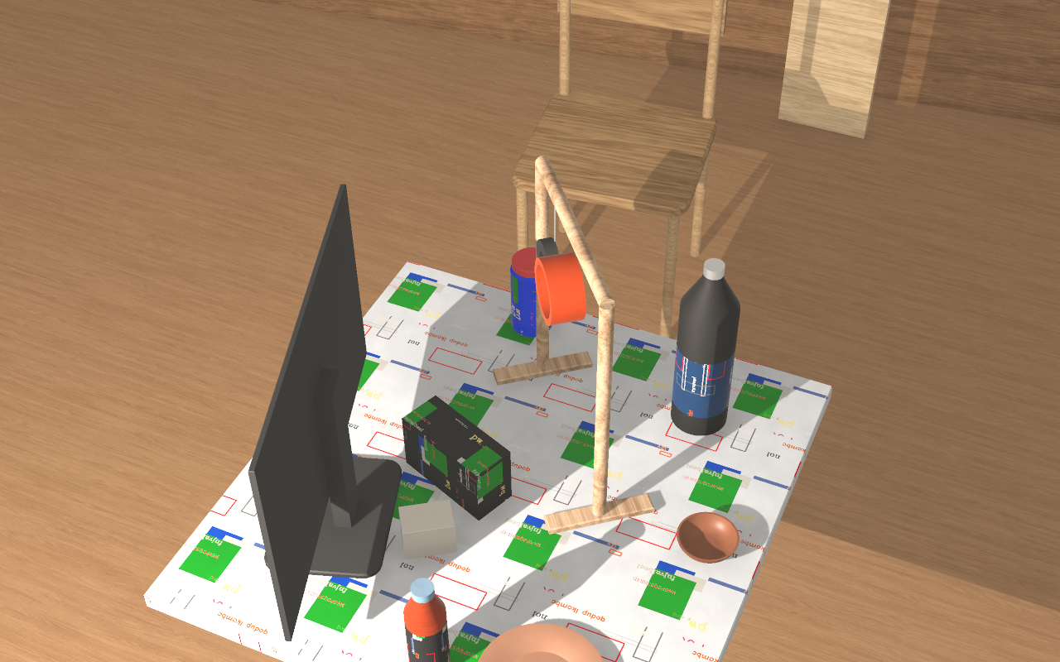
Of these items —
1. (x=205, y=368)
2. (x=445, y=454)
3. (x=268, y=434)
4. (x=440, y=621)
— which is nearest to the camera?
(x=268, y=434)

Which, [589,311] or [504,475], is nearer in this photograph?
[504,475]

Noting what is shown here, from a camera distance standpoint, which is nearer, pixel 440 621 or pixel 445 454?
pixel 440 621

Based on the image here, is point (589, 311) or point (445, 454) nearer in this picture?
point (445, 454)

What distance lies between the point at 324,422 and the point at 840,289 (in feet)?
7.290

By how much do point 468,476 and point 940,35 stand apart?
283.4cm

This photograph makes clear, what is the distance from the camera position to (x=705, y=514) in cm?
204.4

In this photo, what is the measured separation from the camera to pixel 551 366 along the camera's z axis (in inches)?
89.95

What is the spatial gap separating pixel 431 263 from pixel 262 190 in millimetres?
611

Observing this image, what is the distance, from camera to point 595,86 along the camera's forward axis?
14.861 ft

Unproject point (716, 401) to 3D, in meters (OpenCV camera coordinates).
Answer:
(0.283, 0.107, 2.142)

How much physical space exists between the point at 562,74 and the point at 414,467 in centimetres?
174.8

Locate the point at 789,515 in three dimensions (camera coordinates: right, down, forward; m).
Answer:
(0.595, 0.425, 3.238)

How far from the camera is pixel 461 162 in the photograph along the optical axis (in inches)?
166.86

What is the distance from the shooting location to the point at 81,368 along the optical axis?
361.0 centimetres

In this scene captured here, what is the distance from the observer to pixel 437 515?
200.2 cm

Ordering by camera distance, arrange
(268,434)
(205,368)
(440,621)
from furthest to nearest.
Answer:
1. (205,368)
2. (440,621)
3. (268,434)

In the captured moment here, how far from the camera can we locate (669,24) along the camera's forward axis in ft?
11.350

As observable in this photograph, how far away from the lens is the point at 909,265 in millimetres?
3875

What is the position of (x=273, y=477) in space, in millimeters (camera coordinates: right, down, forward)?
(-307, 175, 1691)

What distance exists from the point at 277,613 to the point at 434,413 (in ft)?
1.205

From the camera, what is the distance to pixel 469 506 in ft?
6.780

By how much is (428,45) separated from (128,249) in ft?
4.315
